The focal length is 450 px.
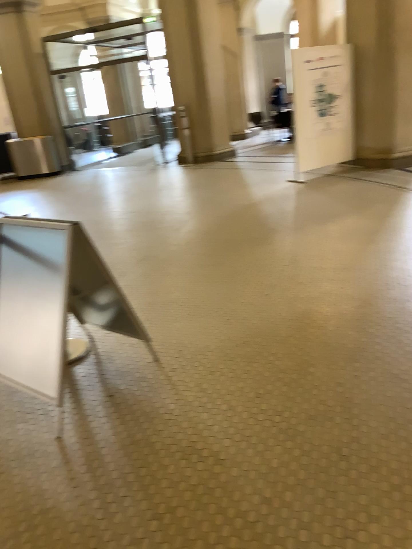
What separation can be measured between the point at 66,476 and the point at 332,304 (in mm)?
2056

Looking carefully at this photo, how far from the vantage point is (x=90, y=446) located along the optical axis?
217 cm

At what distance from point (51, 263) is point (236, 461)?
4.21ft

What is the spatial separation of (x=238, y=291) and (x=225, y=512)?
204 centimetres

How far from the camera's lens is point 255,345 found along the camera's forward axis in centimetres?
284

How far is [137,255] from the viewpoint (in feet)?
15.4

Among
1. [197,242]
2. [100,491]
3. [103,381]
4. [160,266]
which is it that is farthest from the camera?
[197,242]

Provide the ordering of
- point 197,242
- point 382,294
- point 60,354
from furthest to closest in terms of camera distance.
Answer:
point 197,242, point 382,294, point 60,354

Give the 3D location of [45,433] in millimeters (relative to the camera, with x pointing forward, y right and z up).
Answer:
(2295, -818, -811)

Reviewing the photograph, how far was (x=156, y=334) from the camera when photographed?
312 cm

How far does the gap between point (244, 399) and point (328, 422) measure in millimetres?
445

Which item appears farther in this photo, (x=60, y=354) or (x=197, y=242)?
(x=197, y=242)

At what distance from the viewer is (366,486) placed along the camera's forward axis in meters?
1.77

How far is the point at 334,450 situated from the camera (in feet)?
6.43

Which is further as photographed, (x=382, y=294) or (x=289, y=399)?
(x=382, y=294)

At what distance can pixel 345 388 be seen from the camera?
2348 millimetres

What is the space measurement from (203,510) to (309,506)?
0.40 metres

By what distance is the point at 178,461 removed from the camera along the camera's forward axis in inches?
79.2

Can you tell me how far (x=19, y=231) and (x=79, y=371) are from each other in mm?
920

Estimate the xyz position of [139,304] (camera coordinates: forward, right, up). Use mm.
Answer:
(3619, -537, -252)

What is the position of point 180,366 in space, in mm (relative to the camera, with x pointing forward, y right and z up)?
(2715, -159, -562)

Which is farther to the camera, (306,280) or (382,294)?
(306,280)

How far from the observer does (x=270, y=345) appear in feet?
9.25
